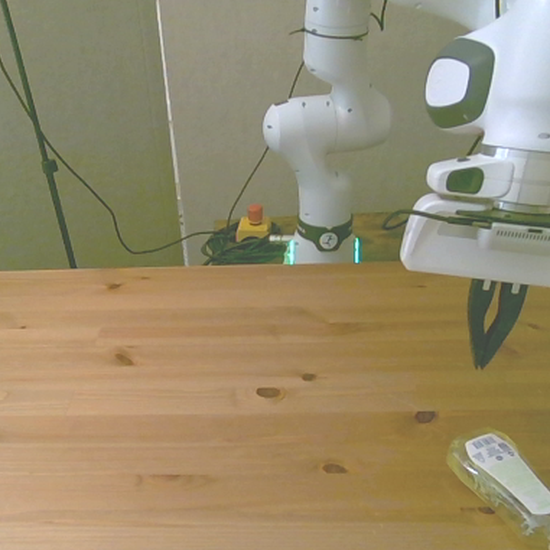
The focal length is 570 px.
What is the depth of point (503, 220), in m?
0.528
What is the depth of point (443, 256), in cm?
54.9
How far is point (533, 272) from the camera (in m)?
0.537
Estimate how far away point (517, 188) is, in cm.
49.5
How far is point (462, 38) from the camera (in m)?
0.545
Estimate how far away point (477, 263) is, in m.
0.545
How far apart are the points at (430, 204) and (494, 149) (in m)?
0.070
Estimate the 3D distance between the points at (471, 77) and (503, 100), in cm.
4.0
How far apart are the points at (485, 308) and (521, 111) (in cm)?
18.5
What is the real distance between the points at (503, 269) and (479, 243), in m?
0.034
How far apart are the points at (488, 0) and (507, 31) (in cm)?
19.3
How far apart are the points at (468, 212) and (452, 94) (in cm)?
11.4
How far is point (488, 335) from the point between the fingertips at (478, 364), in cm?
3.5
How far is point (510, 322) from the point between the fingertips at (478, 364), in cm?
5.8
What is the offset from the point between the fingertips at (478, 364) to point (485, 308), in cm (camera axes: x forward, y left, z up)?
-3.2, 0.6, 5.9
